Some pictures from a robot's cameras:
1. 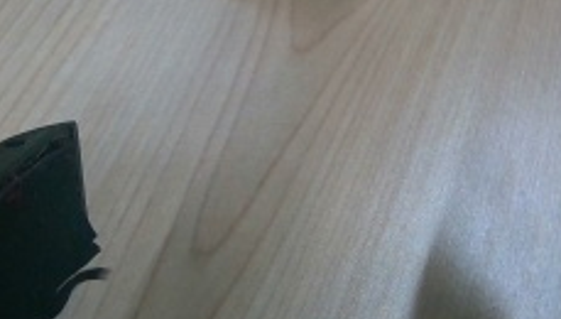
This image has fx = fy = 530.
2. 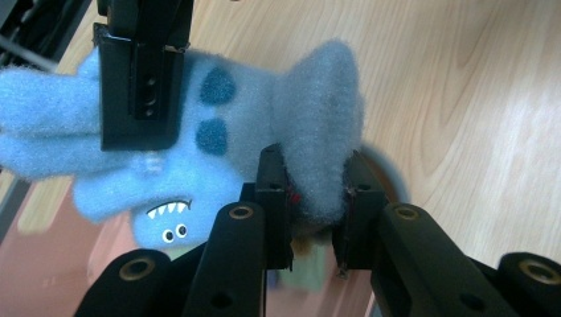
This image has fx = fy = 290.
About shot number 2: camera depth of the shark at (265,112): 9.8 cm
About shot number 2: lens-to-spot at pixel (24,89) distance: 8.8 cm
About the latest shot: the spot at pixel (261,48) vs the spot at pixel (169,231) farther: the spot at pixel (261,48)
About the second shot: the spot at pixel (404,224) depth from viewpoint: 6.6 cm
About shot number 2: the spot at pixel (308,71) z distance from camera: 8.9 cm
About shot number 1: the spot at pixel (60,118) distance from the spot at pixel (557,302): 12.1 cm
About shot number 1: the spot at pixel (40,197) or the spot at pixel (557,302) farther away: the spot at pixel (557,302)
